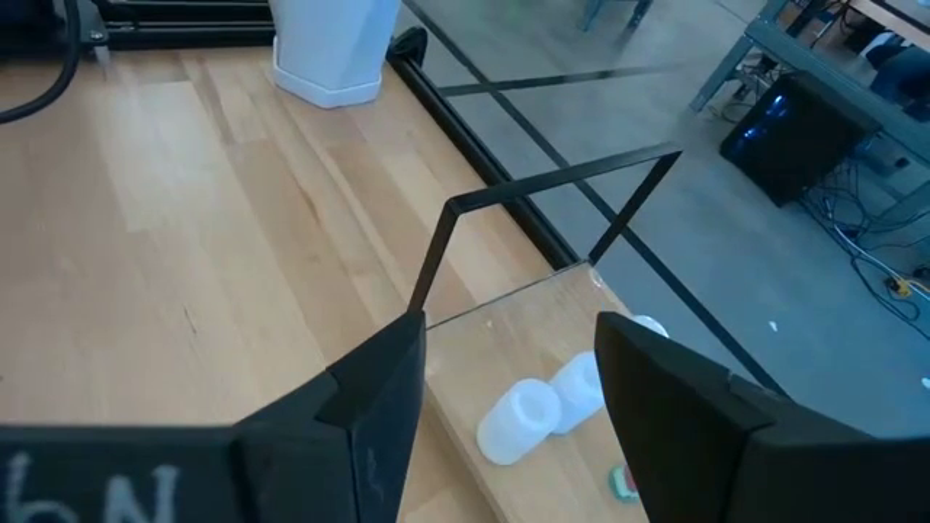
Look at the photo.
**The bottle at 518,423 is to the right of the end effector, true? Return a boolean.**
true

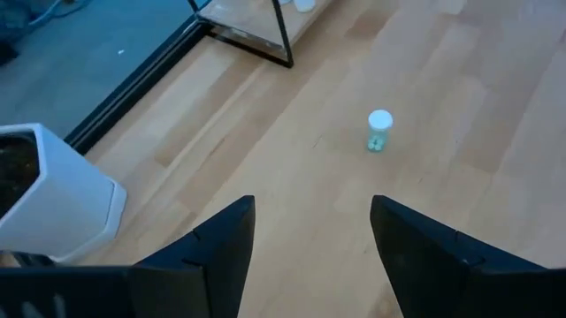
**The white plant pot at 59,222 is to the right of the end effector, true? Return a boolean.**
false

